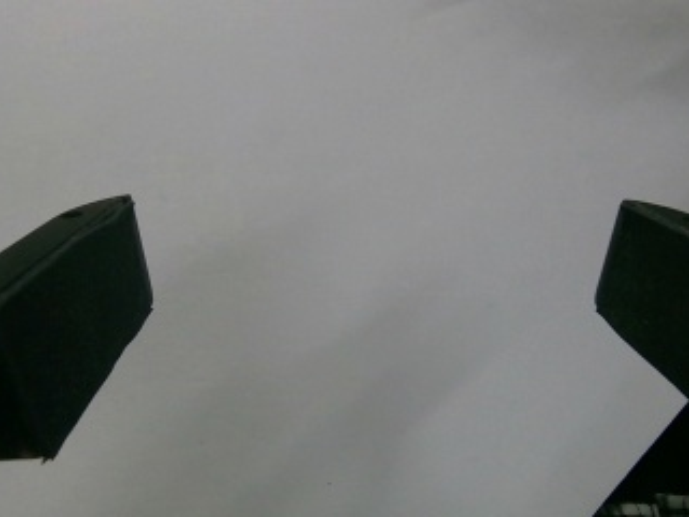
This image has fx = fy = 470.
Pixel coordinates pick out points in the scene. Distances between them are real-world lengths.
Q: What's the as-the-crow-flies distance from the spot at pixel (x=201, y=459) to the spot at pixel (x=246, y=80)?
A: The Euclidean distance from the spot at pixel (x=201, y=459) to the spot at pixel (x=246, y=80) measures 8.3 inches.
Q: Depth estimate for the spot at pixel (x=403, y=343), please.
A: Seen from the camera, the spot at pixel (x=403, y=343) lies at a depth of 7.5 inches.
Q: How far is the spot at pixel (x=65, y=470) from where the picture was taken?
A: The spot at pixel (x=65, y=470) has a depth from the camera of 6.2 inches.
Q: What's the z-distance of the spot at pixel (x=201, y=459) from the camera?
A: In this image, the depth of the spot at pixel (x=201, y=459) is roughly 6.4 inches.
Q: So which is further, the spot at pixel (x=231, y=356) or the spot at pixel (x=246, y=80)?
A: Ranking the spot at pixel (x=231, y=356) and the spot at pixel (x=246, y=80) by depth, the farther comes out as the spot at pixel (x=246, y=80).
